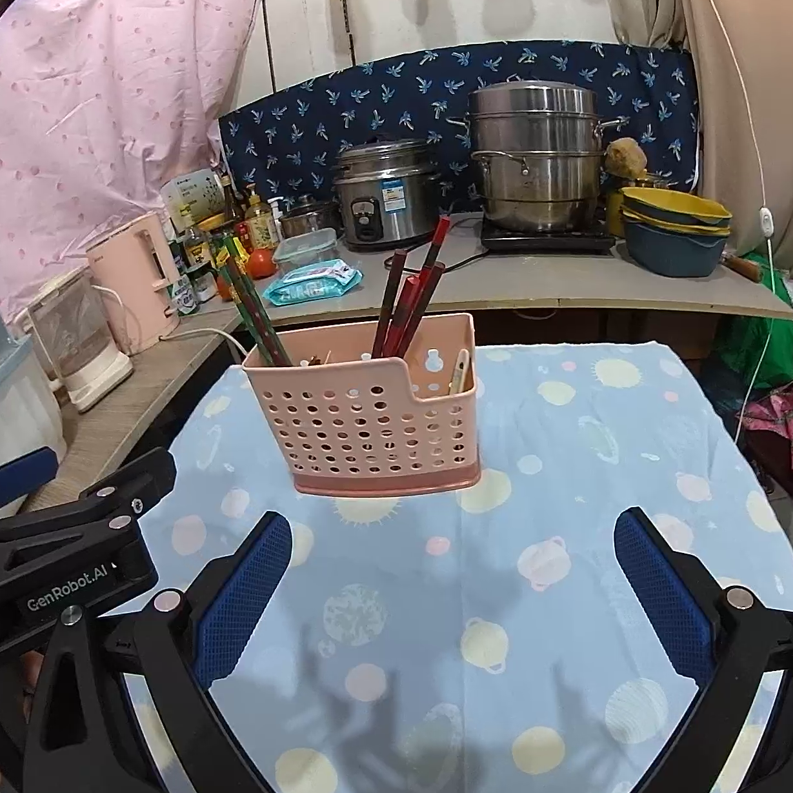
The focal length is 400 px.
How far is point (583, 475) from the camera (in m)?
0.361
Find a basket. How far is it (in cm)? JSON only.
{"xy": [355, 428], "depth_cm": 31.9}
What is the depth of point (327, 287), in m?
0.701
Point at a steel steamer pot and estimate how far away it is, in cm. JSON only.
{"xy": [539, 152], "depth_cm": 64.8}
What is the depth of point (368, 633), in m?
0.258
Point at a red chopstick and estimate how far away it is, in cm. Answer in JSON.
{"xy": [427, 286], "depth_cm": 23.7}
